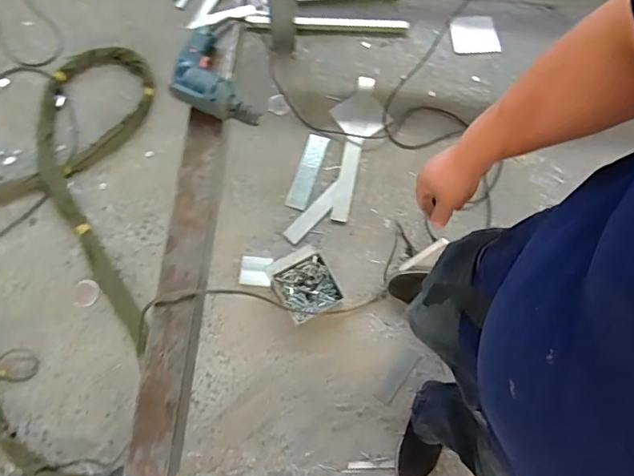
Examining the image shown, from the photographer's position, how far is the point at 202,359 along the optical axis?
1.32 metres

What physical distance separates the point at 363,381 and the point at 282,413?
23.8 centimetres

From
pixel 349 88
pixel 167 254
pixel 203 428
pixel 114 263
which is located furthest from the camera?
pixel 349 88

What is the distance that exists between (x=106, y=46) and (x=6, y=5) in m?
0.42

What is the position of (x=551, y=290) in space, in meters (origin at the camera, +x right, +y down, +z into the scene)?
(0.169, 0.038, 0.335)

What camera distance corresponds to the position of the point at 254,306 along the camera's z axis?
1.35 metres

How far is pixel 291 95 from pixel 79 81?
0.71m

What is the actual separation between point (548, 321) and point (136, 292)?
49.23 inches

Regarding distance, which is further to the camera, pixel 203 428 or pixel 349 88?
pixel 349 88

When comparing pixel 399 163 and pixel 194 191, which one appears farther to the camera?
pixel 399 163

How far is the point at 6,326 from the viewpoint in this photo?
1.37 meters

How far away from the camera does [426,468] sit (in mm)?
1216

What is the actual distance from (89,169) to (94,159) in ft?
0.12

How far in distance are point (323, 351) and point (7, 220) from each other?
1034mm

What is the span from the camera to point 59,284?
55.21 inches

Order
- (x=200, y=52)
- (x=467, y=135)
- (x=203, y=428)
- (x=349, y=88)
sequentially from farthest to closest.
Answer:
1. (x=349, y=88)
2. (x=203, y=428)
3. (x=200, y=52)
4. (x=467, y=135)

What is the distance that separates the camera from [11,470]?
4.157 feet

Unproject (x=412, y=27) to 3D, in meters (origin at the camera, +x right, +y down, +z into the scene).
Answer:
(0.340, -0.744, 1.662)

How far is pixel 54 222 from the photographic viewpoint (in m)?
1.44

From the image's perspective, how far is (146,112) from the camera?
154.3 cm

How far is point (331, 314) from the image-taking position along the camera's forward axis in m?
1.34

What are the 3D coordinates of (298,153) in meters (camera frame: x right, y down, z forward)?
(-0.059, -0.271, 1.513)
